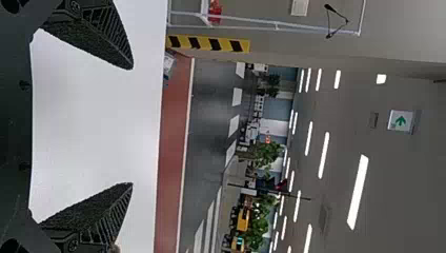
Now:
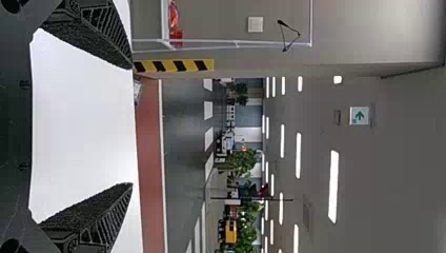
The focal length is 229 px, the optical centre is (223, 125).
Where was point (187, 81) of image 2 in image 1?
[220, 63]
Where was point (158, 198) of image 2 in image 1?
[177, 175]
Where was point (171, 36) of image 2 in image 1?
[210, 11]
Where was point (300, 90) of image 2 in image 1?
[336, 87]
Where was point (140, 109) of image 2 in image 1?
[170, 84]
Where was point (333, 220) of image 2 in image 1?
[352, 227]
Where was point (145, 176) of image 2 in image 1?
[167, 151]
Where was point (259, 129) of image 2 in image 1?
[286, 123]
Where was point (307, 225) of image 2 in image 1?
[322, 227]
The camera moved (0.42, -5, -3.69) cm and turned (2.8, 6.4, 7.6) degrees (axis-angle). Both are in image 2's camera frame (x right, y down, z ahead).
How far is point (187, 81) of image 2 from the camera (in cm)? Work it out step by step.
Match in image 1: (220, 63)
Lens distortion: small
With the camera's turn undone = (220, 63) rotated by (-2.8, -6.4, -7.6) degrees = (187, 77)
Disparity in y = 77 - 81 = -4 px, too small to triangulate
Depth by eye ≈ 455.3 cm
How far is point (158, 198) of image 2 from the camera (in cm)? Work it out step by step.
Match in image 1: (177, 175)
Lens distortion: small
With the camera's turn undone = (177, 175) rotated by (-2.8, -6.4, -7.6) degrees = (157, 196)
Disparity in y = 196 - 198 = -2 px, too small to triangulate
Depth by eye ≈ 301.8 cm
